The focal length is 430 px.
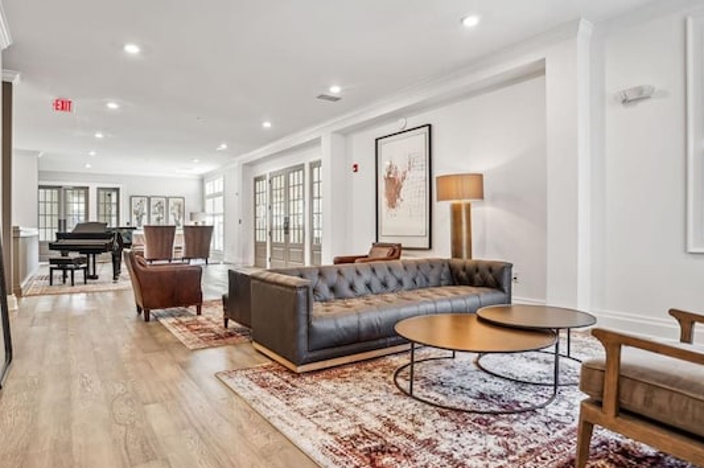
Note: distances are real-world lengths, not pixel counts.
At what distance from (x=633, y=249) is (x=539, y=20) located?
2.22m

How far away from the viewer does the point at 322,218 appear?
25.4 feet

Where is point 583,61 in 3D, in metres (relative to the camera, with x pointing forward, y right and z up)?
(4.12, 2.16, 1.62)

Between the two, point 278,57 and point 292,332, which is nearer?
point 292,332

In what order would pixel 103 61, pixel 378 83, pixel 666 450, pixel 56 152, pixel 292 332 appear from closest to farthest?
pixel 666 450 → pixel 292 332 → pixel 103 61 → pixel 378 83 → pixel 56 152

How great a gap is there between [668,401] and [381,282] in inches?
105

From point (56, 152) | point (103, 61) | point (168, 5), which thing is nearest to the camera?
point (168, 5)

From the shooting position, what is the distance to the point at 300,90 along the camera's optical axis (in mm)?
5768

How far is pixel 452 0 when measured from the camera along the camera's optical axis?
3.53m

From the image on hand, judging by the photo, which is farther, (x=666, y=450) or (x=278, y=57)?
(x=278, y=57)

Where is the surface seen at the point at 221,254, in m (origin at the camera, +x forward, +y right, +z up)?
(12.84, -3.95, -0.61)

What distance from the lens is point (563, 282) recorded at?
418cm

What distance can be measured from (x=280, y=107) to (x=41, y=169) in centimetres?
944

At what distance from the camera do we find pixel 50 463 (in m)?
1.84

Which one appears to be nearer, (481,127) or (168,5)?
(168,5)

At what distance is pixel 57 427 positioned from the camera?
216 cm

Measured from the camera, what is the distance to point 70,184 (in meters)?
12.4

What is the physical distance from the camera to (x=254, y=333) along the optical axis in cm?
345

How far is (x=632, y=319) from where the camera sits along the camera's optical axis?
3.96m

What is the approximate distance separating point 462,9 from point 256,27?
1825 mm

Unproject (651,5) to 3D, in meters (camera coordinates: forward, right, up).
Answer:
(3.77, 2.55, 1.95)

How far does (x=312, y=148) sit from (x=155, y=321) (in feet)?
16.5

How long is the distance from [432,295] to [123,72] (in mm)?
4307
